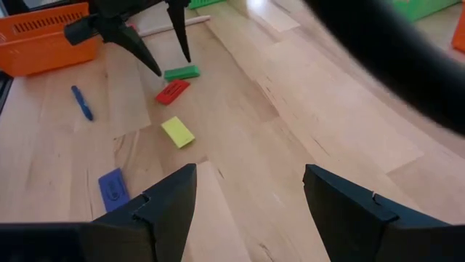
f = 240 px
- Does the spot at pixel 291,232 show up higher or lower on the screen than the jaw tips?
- lower
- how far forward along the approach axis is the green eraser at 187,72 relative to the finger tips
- 24.1 cm
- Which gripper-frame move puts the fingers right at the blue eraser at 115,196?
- left by 11.7 cm; down by 7.5 cm; forward by 8.5 cm
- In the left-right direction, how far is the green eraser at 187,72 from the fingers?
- left by 7.1 cm
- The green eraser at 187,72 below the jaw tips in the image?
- no
